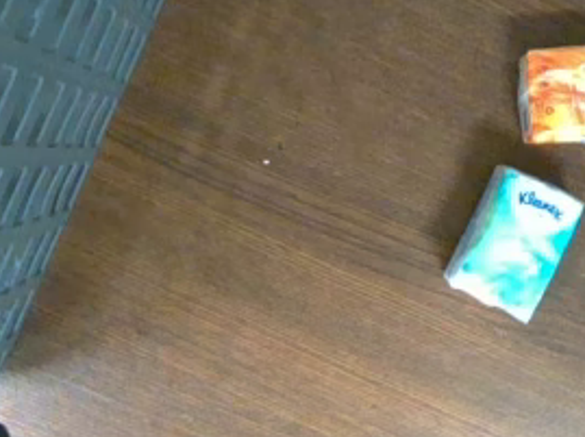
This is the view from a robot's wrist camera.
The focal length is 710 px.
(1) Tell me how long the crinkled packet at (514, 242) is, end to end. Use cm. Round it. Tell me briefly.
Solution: A ruler laid along the crinkled packet at (514, 242) would read about 7 centimeters.
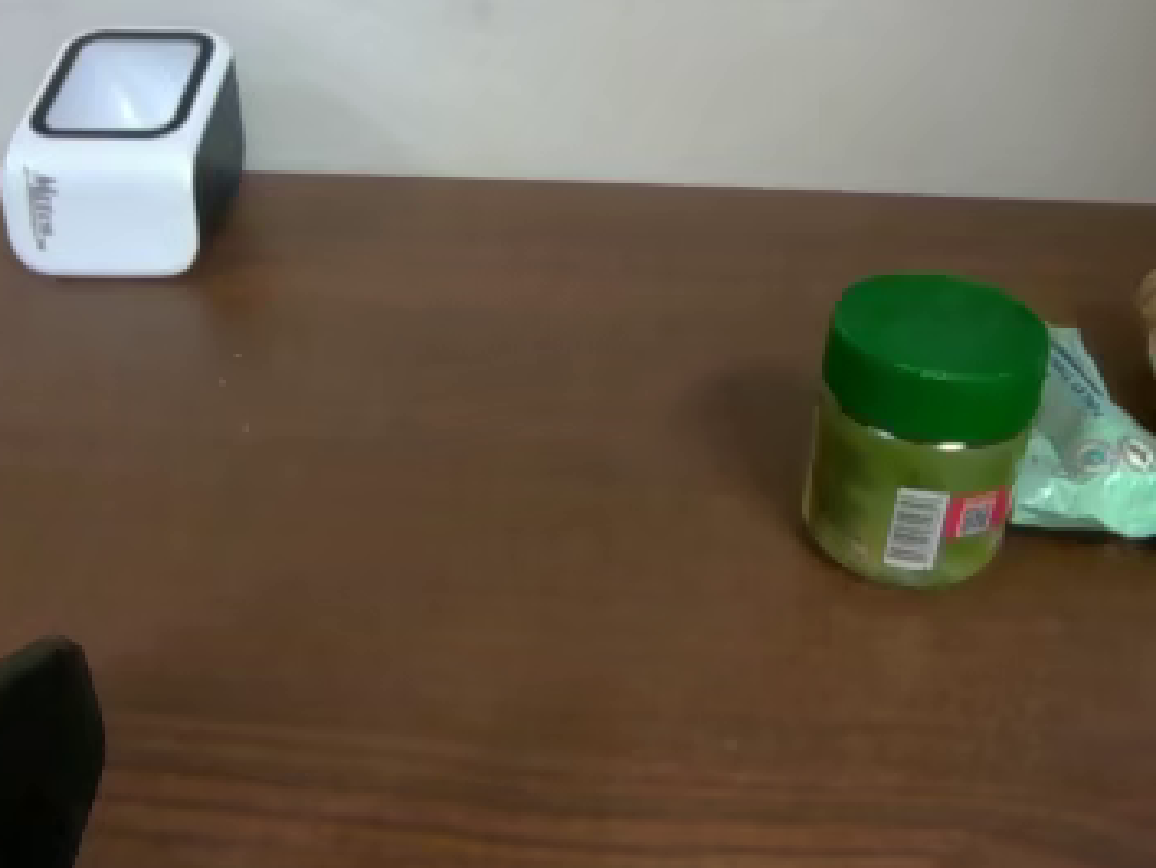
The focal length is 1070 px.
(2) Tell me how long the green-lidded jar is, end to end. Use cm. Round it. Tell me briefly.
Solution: A ruler laid along the green-lidded jar would read about 10 centimeters.
